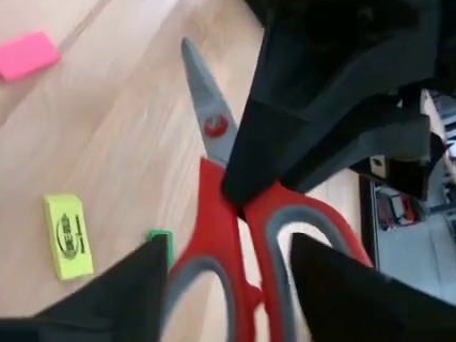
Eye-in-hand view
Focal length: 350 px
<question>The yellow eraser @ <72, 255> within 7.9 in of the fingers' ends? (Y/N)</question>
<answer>Y</answer>
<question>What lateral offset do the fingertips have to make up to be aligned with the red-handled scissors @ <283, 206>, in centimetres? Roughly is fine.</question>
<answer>2 to the right</answer>
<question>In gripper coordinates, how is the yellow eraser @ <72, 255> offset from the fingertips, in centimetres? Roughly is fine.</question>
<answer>8 to the left; 5 down; 7 forward</answer>
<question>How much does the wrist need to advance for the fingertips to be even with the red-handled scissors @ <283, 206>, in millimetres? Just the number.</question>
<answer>8</answer>
